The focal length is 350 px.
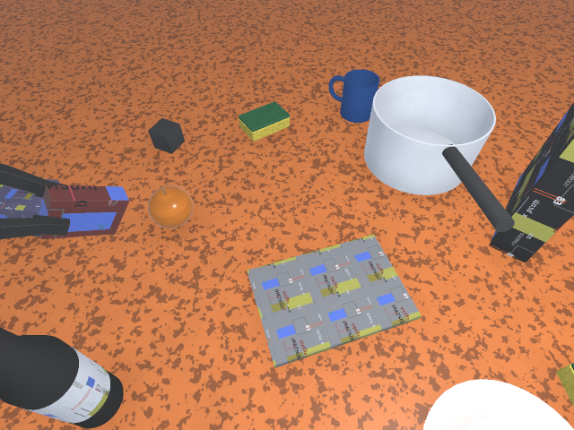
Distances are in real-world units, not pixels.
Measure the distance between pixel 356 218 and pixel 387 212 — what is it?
0.056 meters

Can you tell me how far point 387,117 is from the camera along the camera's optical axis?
0.712 m

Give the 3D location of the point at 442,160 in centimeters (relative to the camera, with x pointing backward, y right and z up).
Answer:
(-55.8, 24.7, 8.6)

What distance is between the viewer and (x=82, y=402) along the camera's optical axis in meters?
0.355

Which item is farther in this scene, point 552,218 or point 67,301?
point 67,301

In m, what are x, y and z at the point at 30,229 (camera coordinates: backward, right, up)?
(-0.401, -0.293, -0.017)

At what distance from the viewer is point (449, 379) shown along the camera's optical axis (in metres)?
0.436

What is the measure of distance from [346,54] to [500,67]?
38.6cm

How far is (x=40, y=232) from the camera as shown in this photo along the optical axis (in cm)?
41.4

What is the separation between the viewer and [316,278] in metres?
0.514

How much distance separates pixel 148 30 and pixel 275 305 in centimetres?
95.8

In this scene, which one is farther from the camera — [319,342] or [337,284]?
[337,284]

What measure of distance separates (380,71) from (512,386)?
28.91 inches

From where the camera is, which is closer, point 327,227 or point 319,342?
point 319,342

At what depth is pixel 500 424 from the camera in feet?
1.321

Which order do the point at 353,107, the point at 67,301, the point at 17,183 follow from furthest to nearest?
the point at 353,107 > the point at 67,301 > the point at 17,183

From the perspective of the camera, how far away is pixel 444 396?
411 mm

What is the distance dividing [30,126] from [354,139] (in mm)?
697

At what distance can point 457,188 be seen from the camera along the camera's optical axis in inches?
24.98

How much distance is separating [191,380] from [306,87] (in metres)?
0.674

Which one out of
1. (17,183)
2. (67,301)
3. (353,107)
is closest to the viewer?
(17,183)

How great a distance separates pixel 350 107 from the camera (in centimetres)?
73.4

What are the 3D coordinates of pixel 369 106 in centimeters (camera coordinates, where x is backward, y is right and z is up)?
(-73.0, 17.2, 22.6)
